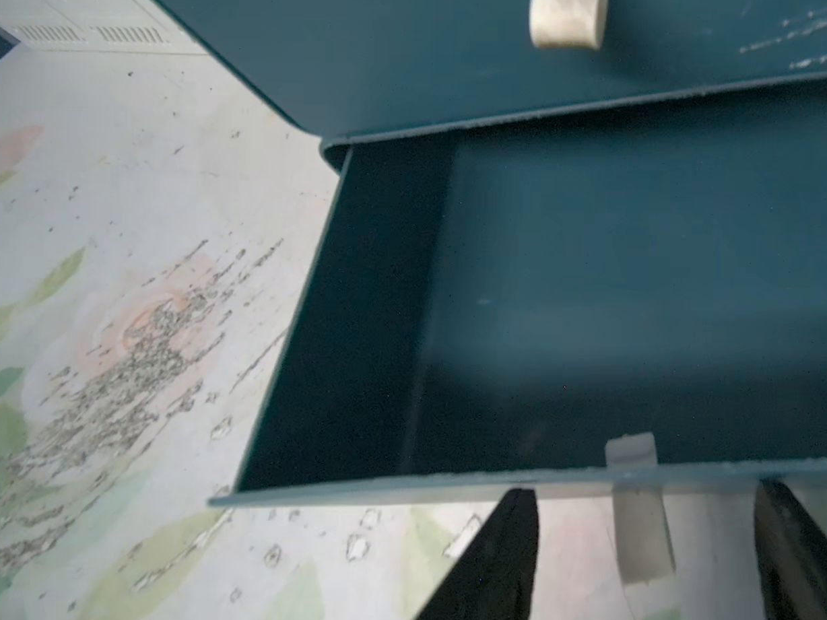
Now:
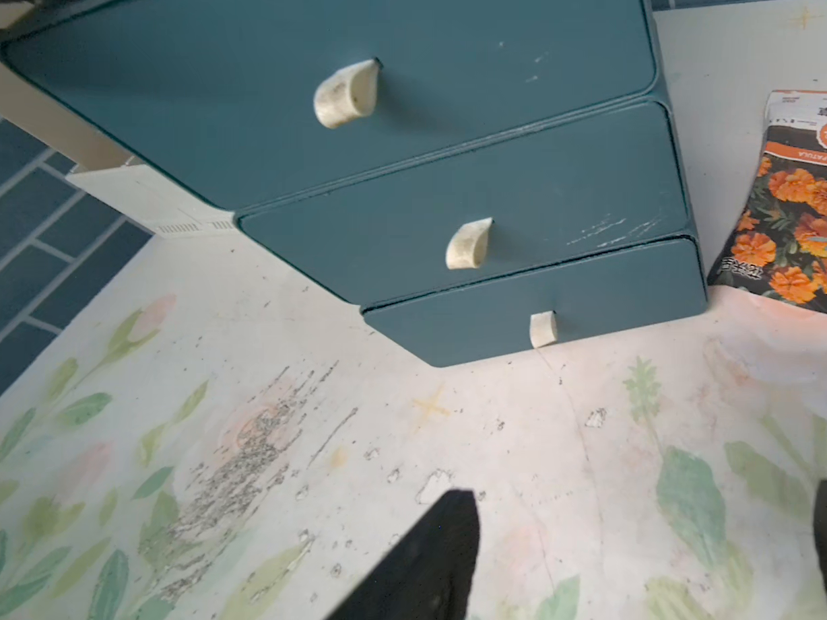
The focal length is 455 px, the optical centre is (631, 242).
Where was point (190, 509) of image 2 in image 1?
[46, 434]
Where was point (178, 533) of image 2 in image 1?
[24, 469]
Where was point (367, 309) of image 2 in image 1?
[334, 147]
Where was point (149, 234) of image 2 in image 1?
[9, 42]
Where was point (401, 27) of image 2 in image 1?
out of view
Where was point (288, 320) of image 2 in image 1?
[209, 174]
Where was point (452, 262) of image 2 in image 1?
[529, 22]
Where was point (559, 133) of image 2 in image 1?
out of view
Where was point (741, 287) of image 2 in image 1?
out of view
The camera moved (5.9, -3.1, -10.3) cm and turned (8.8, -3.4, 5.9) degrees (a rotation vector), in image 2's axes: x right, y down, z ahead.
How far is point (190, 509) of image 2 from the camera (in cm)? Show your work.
Same point in image 1: (46, 434)
Lens distortion: small, but non-square pixels can throw off triangulation
Depth by eye ≈ 29.6 cm
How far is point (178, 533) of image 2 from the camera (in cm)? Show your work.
Same point in image 1: (24, 469)
Lens distortion: small, but non-square pixels can throw off triangulation
Depth by eye ≈ 28.8 cm
